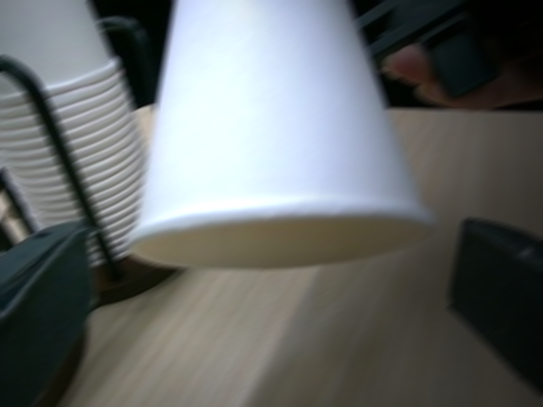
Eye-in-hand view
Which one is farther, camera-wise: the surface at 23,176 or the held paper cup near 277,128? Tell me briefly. Looks like the surface at 23,176.
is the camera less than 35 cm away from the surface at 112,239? yes
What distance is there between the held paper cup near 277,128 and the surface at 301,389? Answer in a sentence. It's about 11.4 cm.
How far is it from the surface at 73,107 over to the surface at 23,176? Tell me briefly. About 4.5 cm, straight-line.
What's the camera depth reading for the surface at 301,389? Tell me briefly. Roughly 14.6 cm from the viewpoint.
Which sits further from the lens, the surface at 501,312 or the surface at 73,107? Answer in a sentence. The surface at 73,107 is the more distant one.
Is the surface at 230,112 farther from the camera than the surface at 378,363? no
